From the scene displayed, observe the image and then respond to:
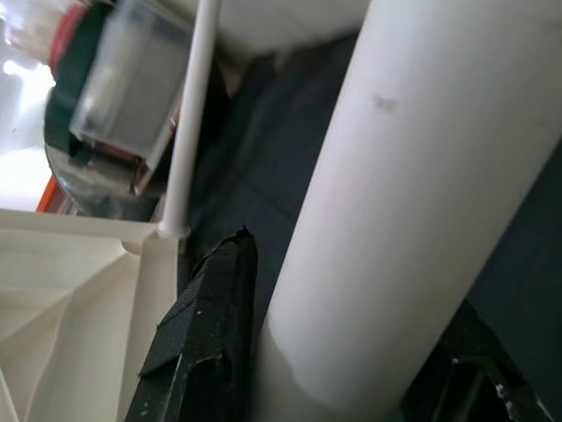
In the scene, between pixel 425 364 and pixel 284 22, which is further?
pixel 284 22

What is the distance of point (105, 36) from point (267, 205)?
17.09 inches

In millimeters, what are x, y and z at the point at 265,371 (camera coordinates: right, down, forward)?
(-3, 30, 67)

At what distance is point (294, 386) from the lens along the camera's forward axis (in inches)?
2.52

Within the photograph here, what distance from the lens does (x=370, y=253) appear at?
2.23 inches

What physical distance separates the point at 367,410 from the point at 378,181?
1.60 inches

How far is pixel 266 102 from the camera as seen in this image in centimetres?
42.8

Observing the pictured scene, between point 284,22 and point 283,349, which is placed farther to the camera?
point 284,22

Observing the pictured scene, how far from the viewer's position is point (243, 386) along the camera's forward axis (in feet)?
0.221

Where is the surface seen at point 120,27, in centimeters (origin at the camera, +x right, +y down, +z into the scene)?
(-24.3, -27.7, 54.1)

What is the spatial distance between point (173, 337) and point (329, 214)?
0.035 meters

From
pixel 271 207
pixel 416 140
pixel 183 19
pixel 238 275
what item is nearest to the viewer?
pixel 416 140

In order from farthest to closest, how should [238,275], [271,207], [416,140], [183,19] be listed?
1. [183,19]
2. [271,207]
3. [238,275]
4. [416,140]

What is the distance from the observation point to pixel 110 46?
556 mm

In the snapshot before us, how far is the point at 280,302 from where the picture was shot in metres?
0.066

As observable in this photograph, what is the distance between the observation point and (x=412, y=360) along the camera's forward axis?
0.062 metres

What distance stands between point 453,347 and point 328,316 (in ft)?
0.075

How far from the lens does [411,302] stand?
0.057 metres

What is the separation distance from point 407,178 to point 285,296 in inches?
1.15

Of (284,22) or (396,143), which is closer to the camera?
(396,143)

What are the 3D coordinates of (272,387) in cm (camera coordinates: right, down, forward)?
(-0.1, 3.2, 6.6)

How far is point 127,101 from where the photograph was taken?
58.9cm

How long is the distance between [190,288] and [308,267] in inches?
1.11
